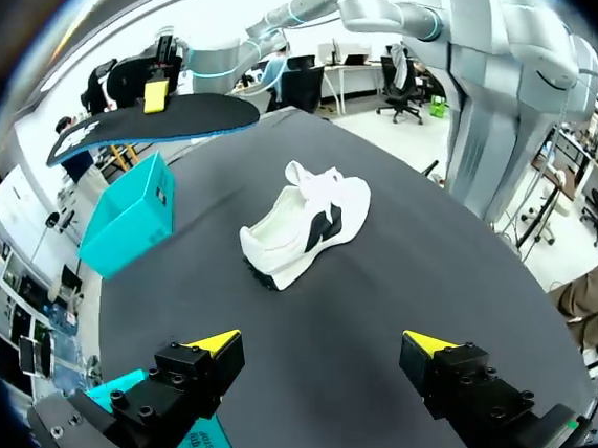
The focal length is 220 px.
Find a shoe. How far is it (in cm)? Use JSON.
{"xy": [318, 214], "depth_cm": 35.0}
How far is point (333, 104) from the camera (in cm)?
305.2
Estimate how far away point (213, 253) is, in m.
0.434
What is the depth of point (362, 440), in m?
0.218
